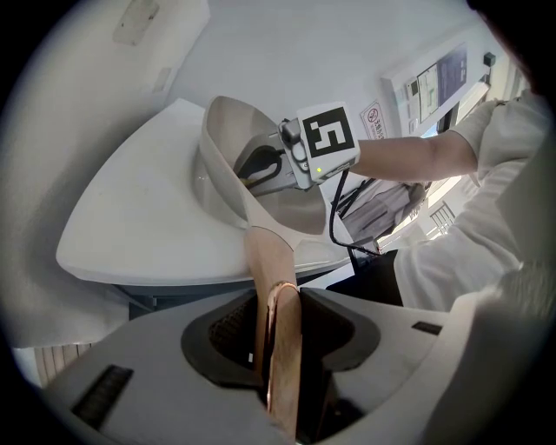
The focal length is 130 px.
Question: Pick the nearer of the point at (386, 131) and the point at (347, 166).
A: the point at (347, 166) B: the point at (386, 131)
Answer: A

Question: Pick the nearer of the point at (279, 142) and the point at (356, 157).
A: the point at (279, 142) B: the point at (356, 157)
Answer: B

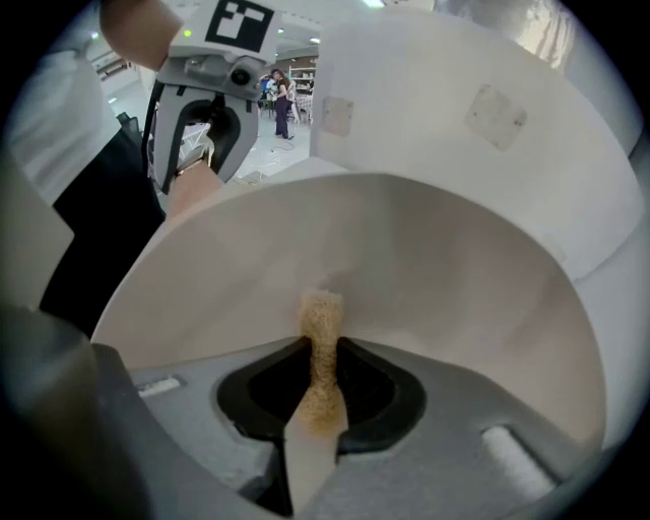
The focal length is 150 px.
Question: Pick the nearer of the point at (426, 176) and the point at (306, 302).
A: the point at (426, 176) B: the point at (306, 302)
Answer: B

Question: Pick the nearer of the point at (375, 153) and the point at (226, 173).
A: the point at (375, 153) B: the point at (226, 173)
Answer: B

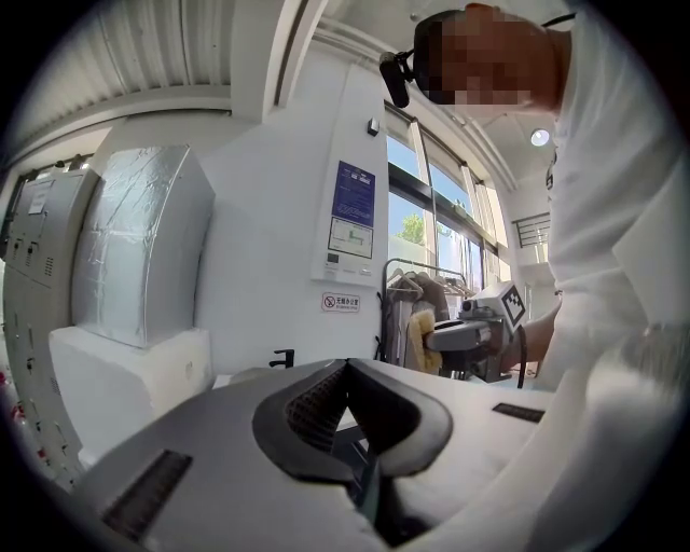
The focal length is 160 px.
Question: Pick the nearer of the point at (207, 284) and the point at (350, 289).
A: the point at (350, 289) B: the point at (207, 284)
Answer: B

Question: Pick the nearer of the point at (396, 280) and the point at (281, 317).
A: the point at (281, 317) B: the point at (396, 280)
Answer: A

